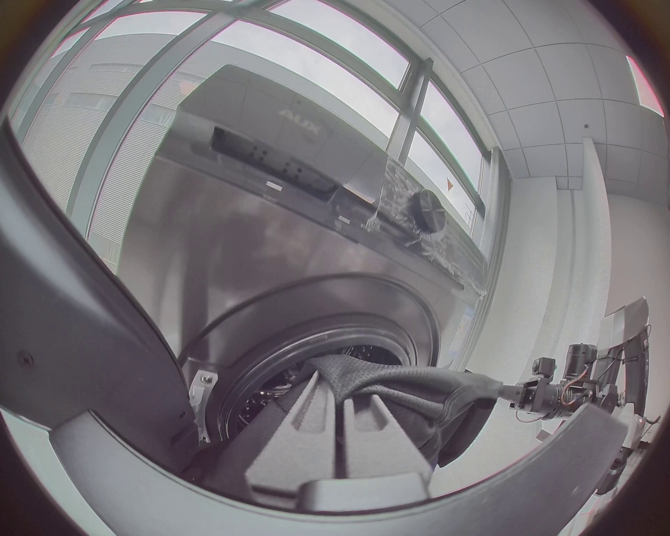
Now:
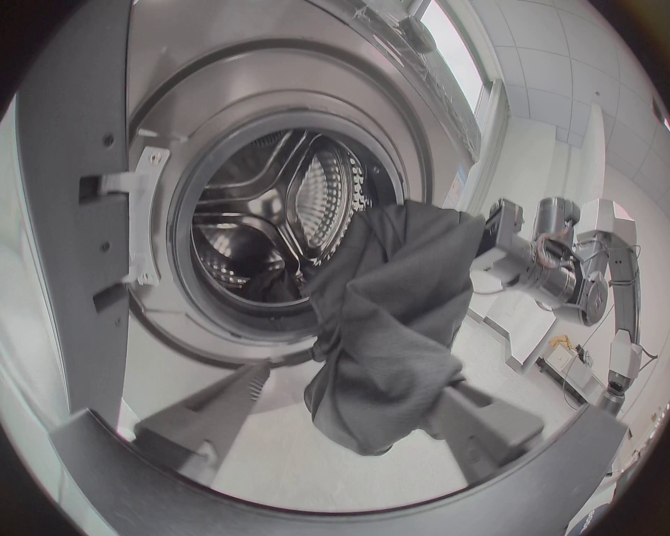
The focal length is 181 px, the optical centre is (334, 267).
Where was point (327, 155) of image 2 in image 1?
hidden
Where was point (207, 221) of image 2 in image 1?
hidden
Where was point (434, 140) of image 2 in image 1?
[439, 306]
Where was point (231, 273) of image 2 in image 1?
hidden
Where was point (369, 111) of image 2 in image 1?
[378, 314]
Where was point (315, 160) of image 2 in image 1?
hidden
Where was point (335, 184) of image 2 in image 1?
hidden
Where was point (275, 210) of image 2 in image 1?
hidden
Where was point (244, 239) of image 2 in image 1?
hidden
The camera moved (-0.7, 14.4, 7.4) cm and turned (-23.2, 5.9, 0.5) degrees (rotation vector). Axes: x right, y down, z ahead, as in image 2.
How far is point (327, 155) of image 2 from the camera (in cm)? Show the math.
Same point in image 1: hidden, so can't triangulate
Estimated depth ≈ 45.9 cm
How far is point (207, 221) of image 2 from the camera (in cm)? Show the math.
Same point in image 1: hidden, so can't triangulate
Estimated depth ≈ 37.8 cm
